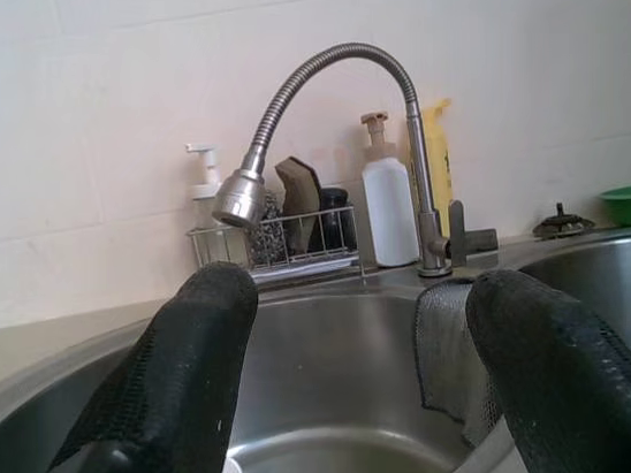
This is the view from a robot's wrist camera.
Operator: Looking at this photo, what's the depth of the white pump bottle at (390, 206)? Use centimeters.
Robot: About 57.3 centimetres
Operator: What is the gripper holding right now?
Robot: Nothing that can be seen between its fingers.
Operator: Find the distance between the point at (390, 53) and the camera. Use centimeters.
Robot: About 60.8 centimetres
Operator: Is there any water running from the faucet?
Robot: No, it's off.
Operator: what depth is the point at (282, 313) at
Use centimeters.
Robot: About 52.8 centimetres
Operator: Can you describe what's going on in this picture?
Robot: A gripper with two dark fingers is positioned over a stainless steel sink with a flexible metal faucet. Behind the sink, against a pale tiled wall, are a wire rack of cleaning items, some bottles and a yellow package. A grey mesh-like cloth hangs over the inside edge of the basin, and part of a green object shows at the far right.
